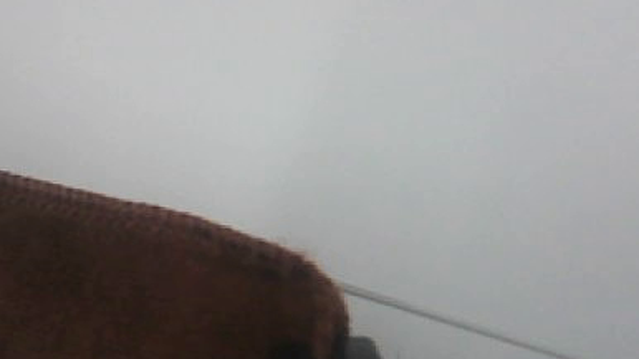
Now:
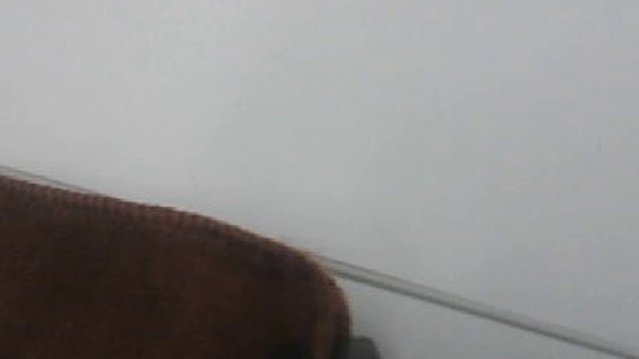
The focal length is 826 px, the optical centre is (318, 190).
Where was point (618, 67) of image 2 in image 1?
[512, 167]
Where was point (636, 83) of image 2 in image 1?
[522, 178]
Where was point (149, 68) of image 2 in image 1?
[228, 168]
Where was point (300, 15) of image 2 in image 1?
[318, 133]
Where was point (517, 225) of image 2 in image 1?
[443, 267]
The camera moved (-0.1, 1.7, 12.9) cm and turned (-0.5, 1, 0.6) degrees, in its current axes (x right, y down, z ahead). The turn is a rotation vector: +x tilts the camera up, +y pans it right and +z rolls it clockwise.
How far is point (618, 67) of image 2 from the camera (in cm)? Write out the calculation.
Match in image 1: (512, 167)
Lens distortion: small
Corrected for the turn = (512, 167) rotated by (0.5, -1, -0.6) degrees = (497, 158)
Parallax in x = 497 - 618 = -121 px
Pixels from centre = 497 - 318 = 179 px
Depth = (focal length * move right - pixels from centre * move ahead) / parallax = (826 * (-0.1) - 179 * 12.9) / (-121) = (-82.6 - 2309.1) / (-121) = -2391.7 / (-121) = 19.8 cm
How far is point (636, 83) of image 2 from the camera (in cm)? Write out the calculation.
Match in image 1: (522, 178)
Lens distortion: small
Corrected for the turn = (522, 178) rotated by (0.5, -1, -0.6) degrees = (507, 169)
Parallax in x = 507 - 636 = -129 px
Pixels from centre = 507 - 318 = 189 px
Depth = (focal length * move right - pixels from centre * move ahead) / parallax = (826 * (-0.1) - 189 * 12.9) / (-129) = (-82.6 - 2438.1) / (-129) = -2520.7 / (-129) = 19.5 cm
